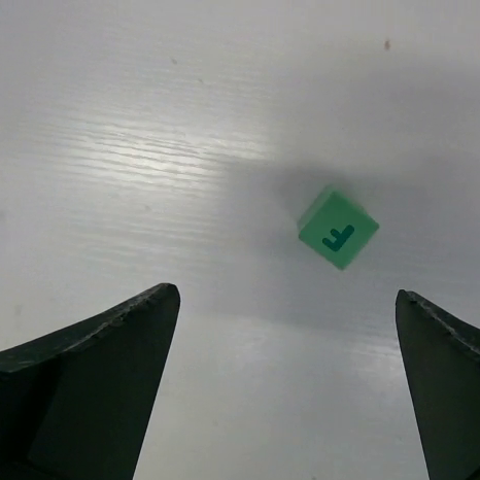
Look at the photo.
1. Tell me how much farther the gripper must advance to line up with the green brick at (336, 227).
approx. 5.2 cm
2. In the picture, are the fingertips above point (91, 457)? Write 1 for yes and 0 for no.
1
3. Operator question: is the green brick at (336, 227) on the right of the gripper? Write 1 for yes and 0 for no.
1
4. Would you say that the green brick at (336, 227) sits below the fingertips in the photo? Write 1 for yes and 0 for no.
0
